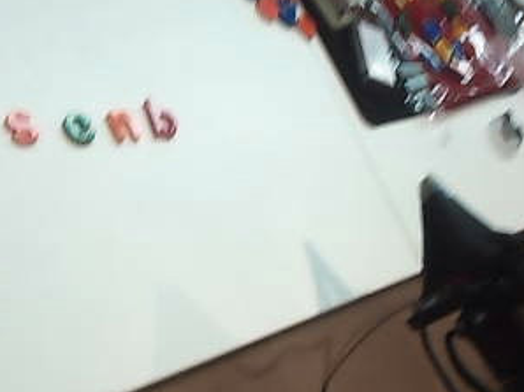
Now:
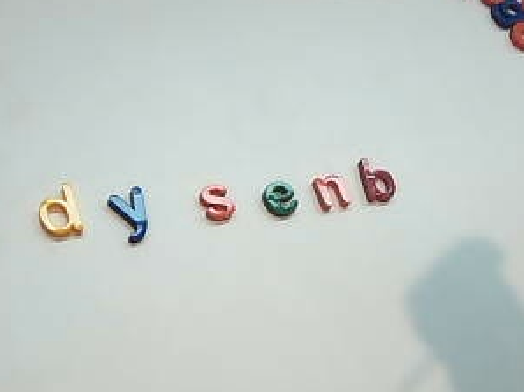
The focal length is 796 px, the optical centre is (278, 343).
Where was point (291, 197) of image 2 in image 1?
[88, 128]
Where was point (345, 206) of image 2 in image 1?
[135, 140]
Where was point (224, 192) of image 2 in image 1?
[28, 119]
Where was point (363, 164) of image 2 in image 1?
[149, 104]
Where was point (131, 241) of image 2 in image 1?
out of view
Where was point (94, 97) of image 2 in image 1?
out of view
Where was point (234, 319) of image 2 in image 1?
[45, 233]
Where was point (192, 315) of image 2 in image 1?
[7, 228]
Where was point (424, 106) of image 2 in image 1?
[192, 59]
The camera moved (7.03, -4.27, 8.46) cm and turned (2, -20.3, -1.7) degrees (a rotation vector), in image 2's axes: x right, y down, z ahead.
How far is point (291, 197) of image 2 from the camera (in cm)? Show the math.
In image 1: (88, 128)
Lens distortion: small
Without the rotation = (88, 128) rotated by (-2, 20.3, 1.7) degrees = (380, 160)
Parallax in x = 380 - 291 = 89 px
Pixels from centre = 380 - 278 = 102 px
Depth = (focal length * move right - pixels from centre * move ahead) / parallax = (796 * 7.03 - 102 * 8.46) / 89 = (5595.88 - 862.92) / 89 = 4732.96 / 89 = 53.2 cm
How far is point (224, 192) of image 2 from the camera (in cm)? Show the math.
In image 1: (28, 119)
Lens distortion: small
Without the rotation = (28, 119) rotated by (-2, 20.3, 1.7) degrees = (325, 155)
Parallax in x = 325 - 224 = 101 px
Pixels from centre = 325 - 278 = 47 px
Depth = (focal length * move right - pixels from centre * move ahead) / parallax = (796 * 7.03 - 47 * 8.46) / 101 = (5595.88 - 397.62) / 101 = 5198.26 / 101 = 51.5 cm
